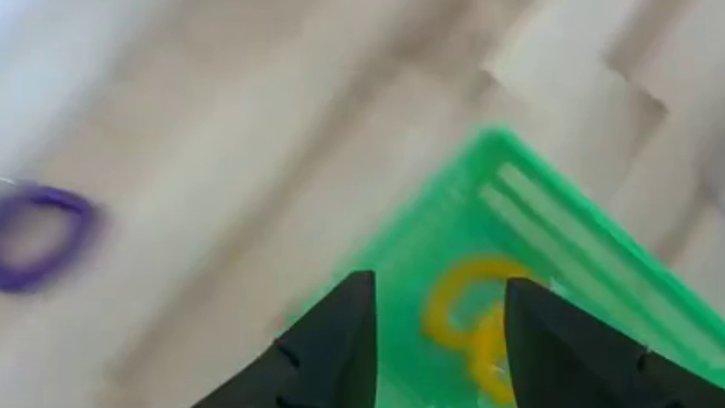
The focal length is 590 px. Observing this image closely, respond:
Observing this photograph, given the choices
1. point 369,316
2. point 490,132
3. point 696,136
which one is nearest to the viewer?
point 369,316

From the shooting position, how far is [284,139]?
285 millimetres

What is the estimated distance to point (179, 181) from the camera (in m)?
0.279

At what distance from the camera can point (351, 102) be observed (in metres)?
0.290

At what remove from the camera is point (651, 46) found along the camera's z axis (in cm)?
30.1

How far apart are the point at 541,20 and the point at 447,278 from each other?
14.8 centimetres

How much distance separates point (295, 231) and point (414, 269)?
58 millimetres

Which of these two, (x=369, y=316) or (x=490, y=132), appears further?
(x=490, y=132)

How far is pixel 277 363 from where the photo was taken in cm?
7.2

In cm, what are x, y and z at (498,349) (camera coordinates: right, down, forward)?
(5.8, 6.2, 24.9)

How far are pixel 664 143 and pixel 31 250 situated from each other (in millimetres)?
306

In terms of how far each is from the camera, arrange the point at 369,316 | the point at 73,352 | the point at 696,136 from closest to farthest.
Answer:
the point at 369,316 → the point at 73,352 → the point at 696,136

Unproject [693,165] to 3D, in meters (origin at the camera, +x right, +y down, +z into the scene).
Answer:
(0.168, -0.020, 0.285)

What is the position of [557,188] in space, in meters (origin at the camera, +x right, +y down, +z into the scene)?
(0.076, -0.006, 0.224)

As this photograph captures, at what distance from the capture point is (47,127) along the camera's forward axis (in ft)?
0.933

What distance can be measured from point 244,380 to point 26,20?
0.975 ft

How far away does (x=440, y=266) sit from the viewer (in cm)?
26.8

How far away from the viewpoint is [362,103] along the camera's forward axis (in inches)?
11.42

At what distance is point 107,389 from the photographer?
257 mm

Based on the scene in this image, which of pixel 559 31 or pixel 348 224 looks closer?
pixel 348 224

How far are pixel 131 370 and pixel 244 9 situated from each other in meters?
0.181

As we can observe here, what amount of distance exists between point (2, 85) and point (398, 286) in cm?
21.3

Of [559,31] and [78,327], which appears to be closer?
[78,327]
